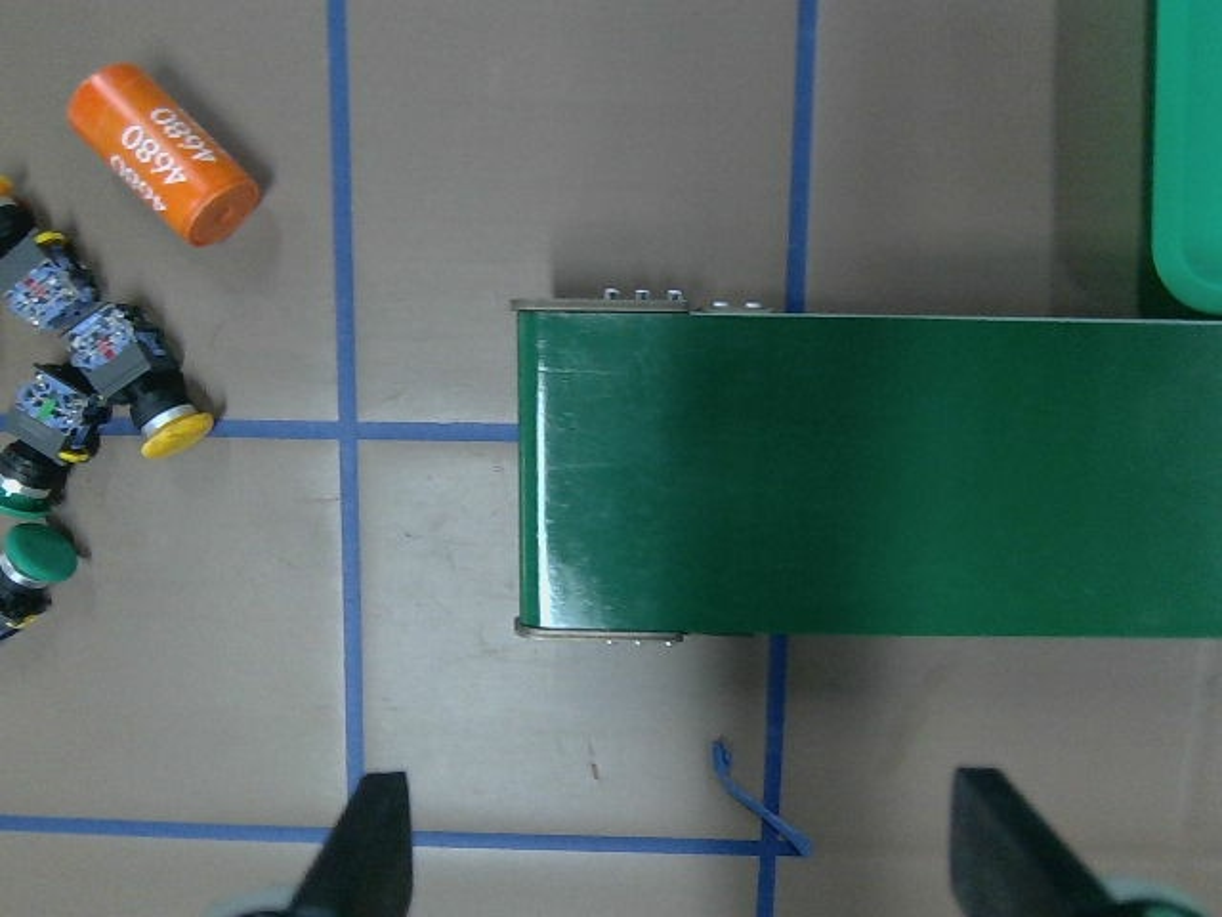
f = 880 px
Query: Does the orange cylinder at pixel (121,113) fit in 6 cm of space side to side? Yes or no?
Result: Yes
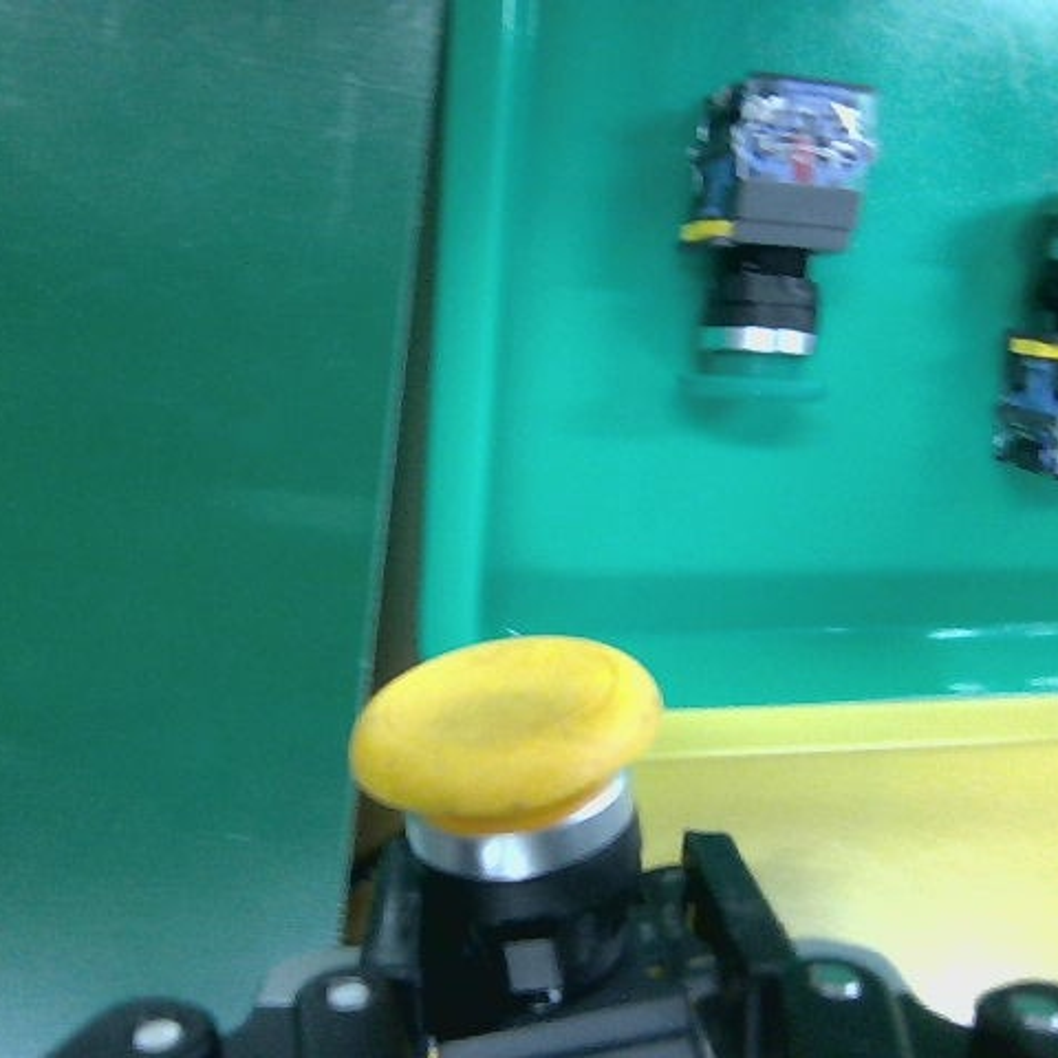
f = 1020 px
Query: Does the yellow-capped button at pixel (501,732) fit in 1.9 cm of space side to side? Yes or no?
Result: No
